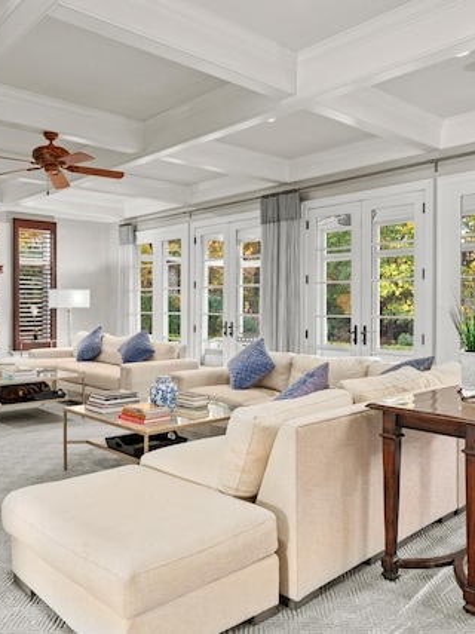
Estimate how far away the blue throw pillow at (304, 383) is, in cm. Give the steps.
Endpoints: (275, 399), (328, 368)
Actual size ≈ 34.6 cm
Size in the image = √((328 − 275)² + (399 − 368)²) = 61 px
Focal length ≈ 580 px
Distance = focal length × actual size ÷ size in the image = 580 × 34.6 ÷ 61 = 329.0 cm
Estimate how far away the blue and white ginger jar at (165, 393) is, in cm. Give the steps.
Endpoints: (168, 375), (168, 411)
Actual size ≈ 24.5 cm
Size in the image = 411 − 375 = 36 px
Distance = focal length × actual size ÷ size in the image = 580 × 24.5 ÷ 36 = 394.7 cm
